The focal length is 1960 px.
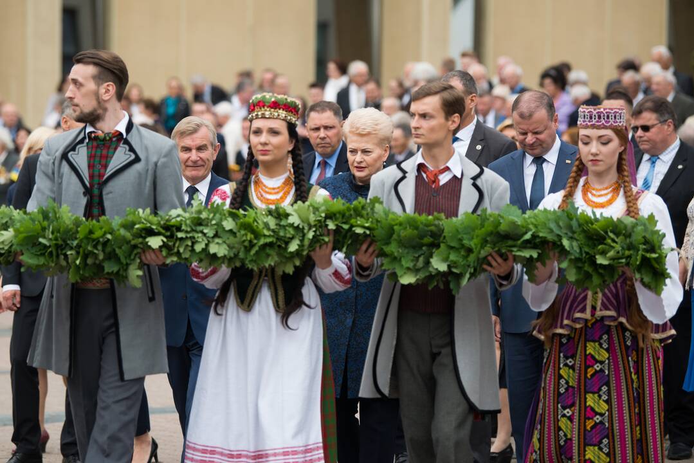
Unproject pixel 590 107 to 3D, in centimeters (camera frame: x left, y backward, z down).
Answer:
(-125, -1005, -63)

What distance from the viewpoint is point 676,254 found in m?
9.38

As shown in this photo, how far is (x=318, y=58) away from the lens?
139 feet

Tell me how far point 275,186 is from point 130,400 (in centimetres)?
132

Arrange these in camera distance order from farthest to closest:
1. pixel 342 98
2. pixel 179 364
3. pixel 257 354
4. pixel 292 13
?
pixel 292 13 > pixel 342 98 > pixel 179 364 > pixel 257 354

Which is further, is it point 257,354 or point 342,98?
point 342,98

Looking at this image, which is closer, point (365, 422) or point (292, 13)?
point (365, 422)

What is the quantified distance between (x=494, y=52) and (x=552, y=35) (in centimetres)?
128

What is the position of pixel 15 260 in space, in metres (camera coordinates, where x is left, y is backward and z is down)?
(1.63, -9.64, 0.14)

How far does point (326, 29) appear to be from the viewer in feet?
141

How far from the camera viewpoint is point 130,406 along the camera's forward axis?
32.6 ft

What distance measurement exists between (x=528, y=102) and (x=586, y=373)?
2895 mm

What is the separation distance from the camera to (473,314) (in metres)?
9.59

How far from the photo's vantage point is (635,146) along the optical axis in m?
15.6

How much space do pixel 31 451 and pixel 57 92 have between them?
2042cm

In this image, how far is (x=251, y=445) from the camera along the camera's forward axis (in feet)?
31.4

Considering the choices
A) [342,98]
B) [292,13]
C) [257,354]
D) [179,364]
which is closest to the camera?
[257,354]

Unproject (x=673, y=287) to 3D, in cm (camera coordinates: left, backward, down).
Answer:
(-157, -944, 27)

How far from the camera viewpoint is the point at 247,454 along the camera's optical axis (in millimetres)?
9567

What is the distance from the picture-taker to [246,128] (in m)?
19.3

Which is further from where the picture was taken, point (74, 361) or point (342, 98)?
point (342, 98)

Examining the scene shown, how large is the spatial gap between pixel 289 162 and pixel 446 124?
37.9 inches

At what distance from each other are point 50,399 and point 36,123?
18.9 metres
